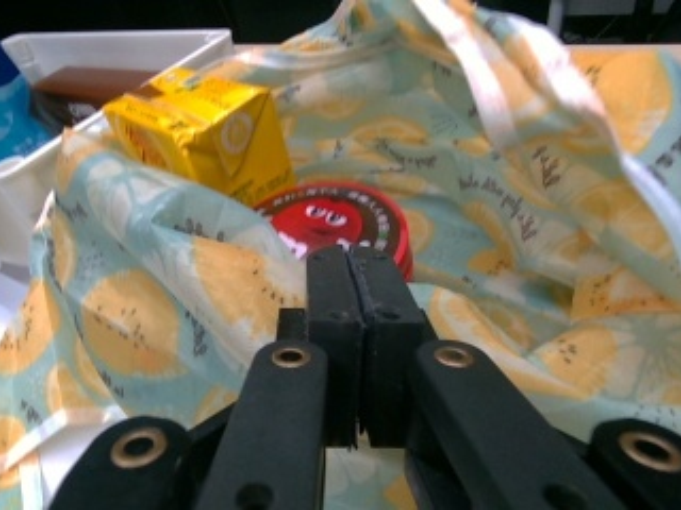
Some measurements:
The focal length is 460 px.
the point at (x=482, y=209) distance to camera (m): 0.232
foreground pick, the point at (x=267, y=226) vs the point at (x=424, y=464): point at (x=424, y=464)
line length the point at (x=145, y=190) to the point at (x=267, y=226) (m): 0.038
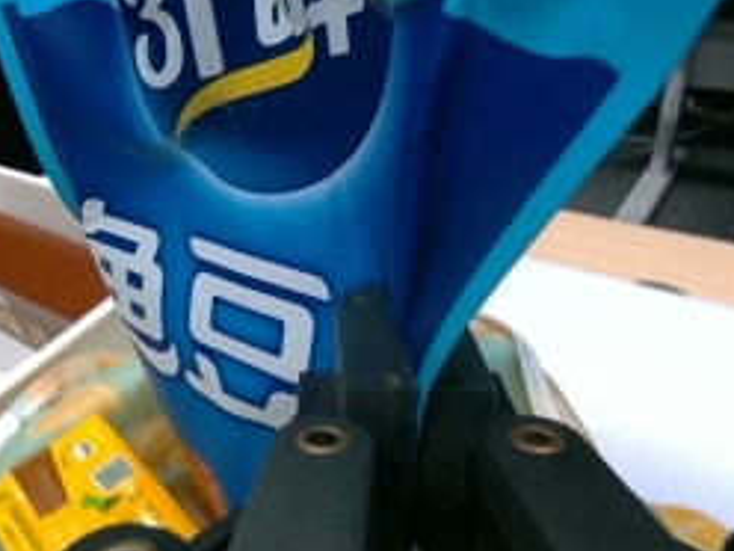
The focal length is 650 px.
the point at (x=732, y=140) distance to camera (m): 1.767
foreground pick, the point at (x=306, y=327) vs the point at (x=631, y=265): point at (x=306, y=327)
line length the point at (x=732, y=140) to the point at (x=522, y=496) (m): 1.991
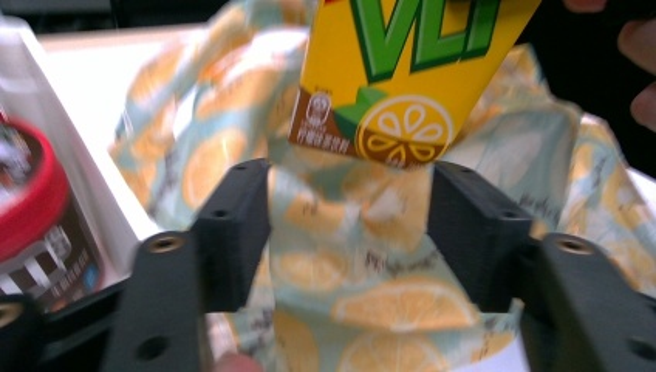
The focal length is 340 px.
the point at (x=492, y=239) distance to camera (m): 0.072
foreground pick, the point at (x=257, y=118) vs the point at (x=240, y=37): point at (x=257, y=118)
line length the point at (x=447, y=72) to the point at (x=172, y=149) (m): 0.108
